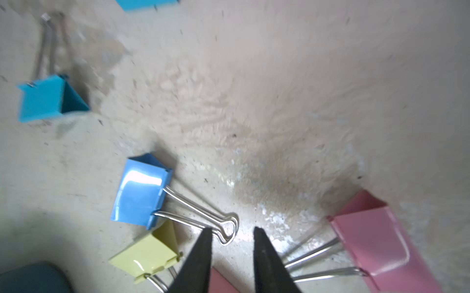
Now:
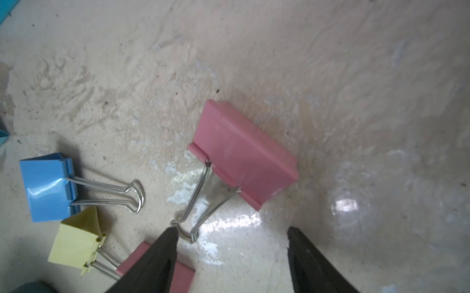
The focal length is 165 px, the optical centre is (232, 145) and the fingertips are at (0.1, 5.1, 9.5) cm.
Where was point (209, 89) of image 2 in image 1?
[352, 172]
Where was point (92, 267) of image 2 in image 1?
[149, 280]
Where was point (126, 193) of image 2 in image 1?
[221, 223]
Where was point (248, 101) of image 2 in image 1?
[384, 196]
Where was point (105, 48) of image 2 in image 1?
[257, 90]
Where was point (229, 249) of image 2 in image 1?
out of view
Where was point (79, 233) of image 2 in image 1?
[161, 248]
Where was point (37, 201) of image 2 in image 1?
[126, 199]
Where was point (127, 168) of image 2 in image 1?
[229, 199]
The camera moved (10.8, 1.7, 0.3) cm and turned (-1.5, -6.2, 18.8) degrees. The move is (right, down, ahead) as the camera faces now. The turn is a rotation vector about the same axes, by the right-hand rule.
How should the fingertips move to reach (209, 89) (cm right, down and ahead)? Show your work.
Match in image 1: (352, 172)
Lens distortion: small
With the camera's turn undone = (352, 172) rotated by (1.5, 6.2, -18.8) degrees = (383, 123)
Shift in x = 383 - 209 = 174 px
Pixels from centre = 383 - 232 = 151 px
Depth = (focal length * move right - pixels from centre * move ahead) / shift = (165 * 10.8 - 151 * 0.3) / 174 = (1782 - 45.3) / 174 = 1736.7 / 174 = 10.0 cm
Right of the camera: about -1.3 cm
Down from the camera: about -3.2 cm
From the fingertips = (right, down, depth) - fingertips = (-1.3, -3.2, 10.0) - (0.1, 5.1, 9.5) = (-1.4, -8.3, 0.5) cm
Between the fingers? no
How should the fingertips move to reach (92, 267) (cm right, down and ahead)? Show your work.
Match in image 1: (149, 280)
Lens distortion: small
With the camera's turn undone = (149, 280) rotated by (1.5, 6.2, -18.8) degrees = (215, 284)
Shift in x = 215 - 92 = 123 px
Pixels from centre = 215 - 232 = -17 px
Depth = (focal length * move right - pixels from centre * move ahead) / shift = (165 * 10.8 - (-17) * 0.3) / 123 = (1782 - (-5.1)) / 123 = 1787.1 / 123 = 14.5 cm
Right of the camera: about -12.3 cm
Down from the camera: about 10.1 cm
From the fingertips = (right, down, depth) - fingertips = (-12.3, 10.1, 14.5) - (0.1, 5.1, 9.5) = (-12.4, 5.0, 5.0) cm
Between the fingers? no
